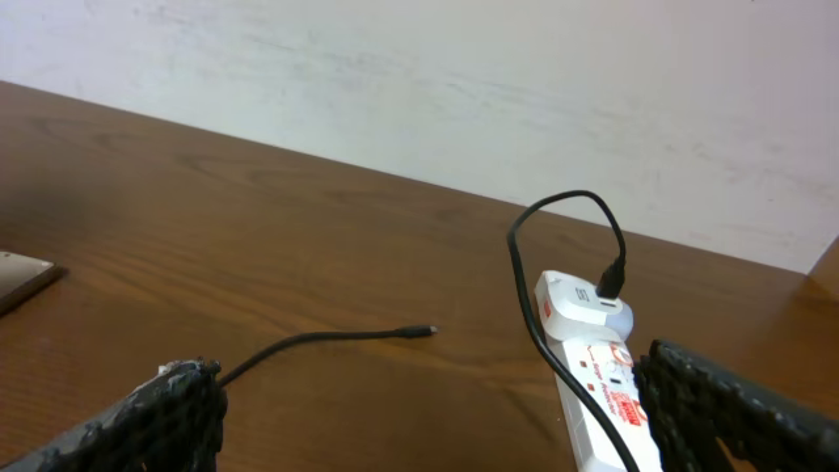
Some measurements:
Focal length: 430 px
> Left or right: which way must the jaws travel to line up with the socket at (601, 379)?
Right
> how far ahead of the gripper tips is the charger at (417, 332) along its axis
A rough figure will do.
~21 cm
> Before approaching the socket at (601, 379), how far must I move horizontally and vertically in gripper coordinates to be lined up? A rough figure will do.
13 cm right; 15 cm down
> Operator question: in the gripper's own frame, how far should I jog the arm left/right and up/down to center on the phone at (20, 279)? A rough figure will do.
29 cm left; 8 cm down
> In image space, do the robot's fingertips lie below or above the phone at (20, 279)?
Below
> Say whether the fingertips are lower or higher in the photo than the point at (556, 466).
Higher
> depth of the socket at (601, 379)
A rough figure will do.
~31 cm
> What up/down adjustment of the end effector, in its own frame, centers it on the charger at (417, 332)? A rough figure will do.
14 cm down
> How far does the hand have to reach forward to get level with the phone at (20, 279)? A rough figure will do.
~19 cm
